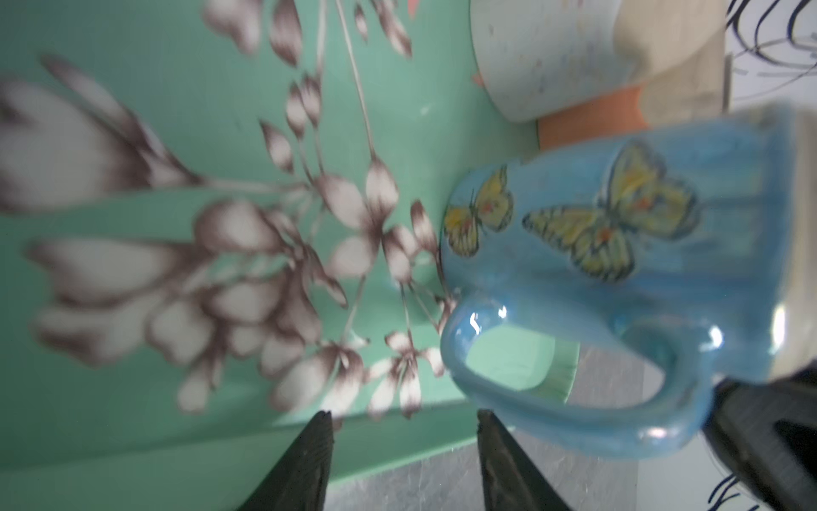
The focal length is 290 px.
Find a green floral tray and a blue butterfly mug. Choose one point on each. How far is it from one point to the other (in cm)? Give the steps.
Green floral tray: at (225, 291), depth ~ 8.5 cm
Blue butterfly mug: at (642, 242), depth ~ 8.9 cm
Offset in the image plane ~ 12.8 cm
Depth offset = 8.9 - 8.5 = 0.4 cm
Distance = sqrt(offset in the image plane**2 + depth offset**2) = sqrt(12.8**2 + 0.4**2) = 12.8 cm
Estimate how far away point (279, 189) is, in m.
0.094
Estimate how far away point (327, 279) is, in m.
0.107
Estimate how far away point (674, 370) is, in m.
0.081
